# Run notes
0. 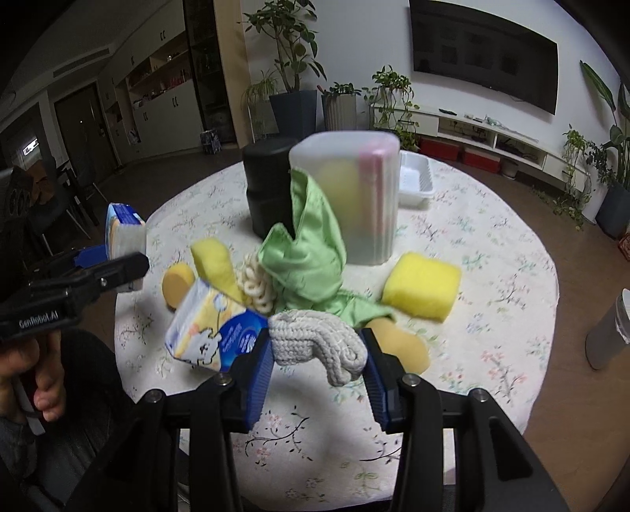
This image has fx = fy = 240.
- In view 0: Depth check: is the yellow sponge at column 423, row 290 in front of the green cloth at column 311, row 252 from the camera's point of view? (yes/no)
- No.
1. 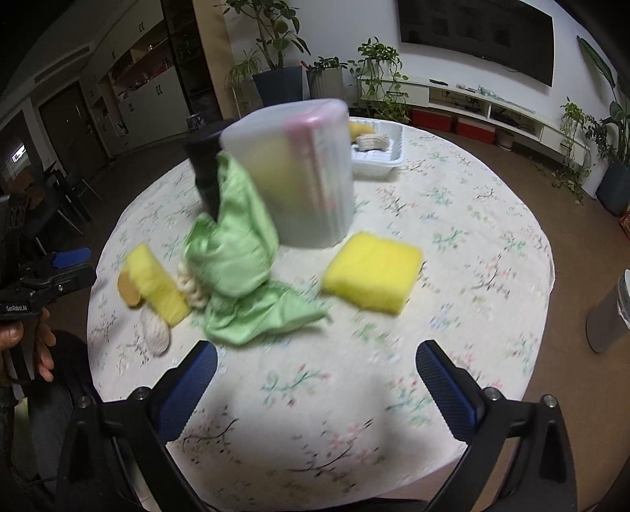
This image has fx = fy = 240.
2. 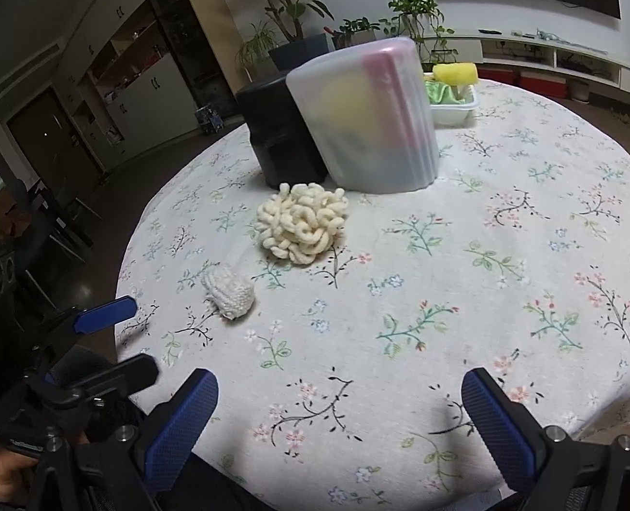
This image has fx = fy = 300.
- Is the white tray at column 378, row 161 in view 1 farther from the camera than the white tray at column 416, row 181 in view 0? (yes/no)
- No.
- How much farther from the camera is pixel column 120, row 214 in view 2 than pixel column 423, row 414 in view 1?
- 2013 millimetres.
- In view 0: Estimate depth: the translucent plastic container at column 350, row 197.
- Roughly 209 millimetres.
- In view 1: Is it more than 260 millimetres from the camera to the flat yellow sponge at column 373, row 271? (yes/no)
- No.
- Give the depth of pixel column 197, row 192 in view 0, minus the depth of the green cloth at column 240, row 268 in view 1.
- 294 millimetres.
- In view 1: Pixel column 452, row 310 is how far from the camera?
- Roughly 174 millimetres.
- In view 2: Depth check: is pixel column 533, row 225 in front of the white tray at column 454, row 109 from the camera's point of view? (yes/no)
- Yes.
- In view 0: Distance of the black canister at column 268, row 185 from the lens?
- Roughly 252 millimetres.
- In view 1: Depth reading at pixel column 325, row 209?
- Roughly 200 millimetres.
